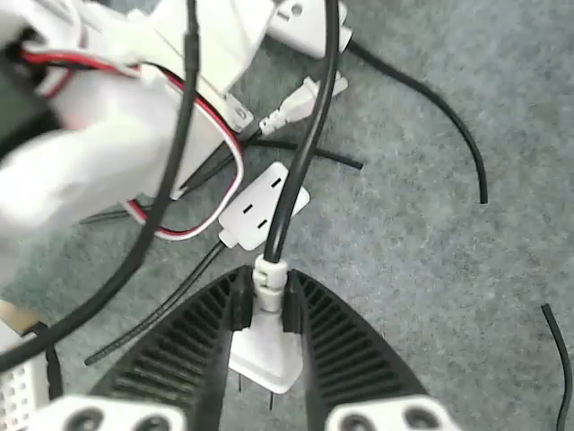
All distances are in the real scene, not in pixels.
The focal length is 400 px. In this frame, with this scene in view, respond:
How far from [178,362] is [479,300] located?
225mm

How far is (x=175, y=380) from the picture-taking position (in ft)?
0.272

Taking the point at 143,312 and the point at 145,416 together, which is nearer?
the point at 145,416

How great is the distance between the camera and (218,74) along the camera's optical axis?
139 millimetres

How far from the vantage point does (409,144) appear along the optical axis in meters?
0.241

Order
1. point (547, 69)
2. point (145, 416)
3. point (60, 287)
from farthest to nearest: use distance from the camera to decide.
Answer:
point (60, 287) > point (547, 69) > point (145, 416)

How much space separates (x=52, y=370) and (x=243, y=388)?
0.128 meters

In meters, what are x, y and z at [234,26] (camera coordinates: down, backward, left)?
(-0.062, -0.132, 0.020)

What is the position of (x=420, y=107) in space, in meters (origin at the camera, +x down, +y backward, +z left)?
(-0.064, -0.237, -0.073)

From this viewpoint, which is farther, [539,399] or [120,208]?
[539,399]

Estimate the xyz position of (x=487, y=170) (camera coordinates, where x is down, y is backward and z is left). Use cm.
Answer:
(-2.7, -24.4, -11.5)

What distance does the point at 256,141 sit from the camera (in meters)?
0.238

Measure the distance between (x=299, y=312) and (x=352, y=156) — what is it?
148mm

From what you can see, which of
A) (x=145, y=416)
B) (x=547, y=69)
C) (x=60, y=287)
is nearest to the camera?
(x=145, y=416)

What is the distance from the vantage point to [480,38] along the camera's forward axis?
0.756ft

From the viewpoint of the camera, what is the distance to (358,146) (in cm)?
24.1

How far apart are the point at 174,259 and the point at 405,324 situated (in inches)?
6.08

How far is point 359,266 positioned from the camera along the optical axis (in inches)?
10.07

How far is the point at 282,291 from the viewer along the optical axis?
12.4 centimetres

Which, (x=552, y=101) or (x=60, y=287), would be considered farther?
(x=60, y=287)

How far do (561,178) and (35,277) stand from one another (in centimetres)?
33.2

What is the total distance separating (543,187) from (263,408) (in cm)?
22.9

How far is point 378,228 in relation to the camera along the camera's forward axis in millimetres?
251
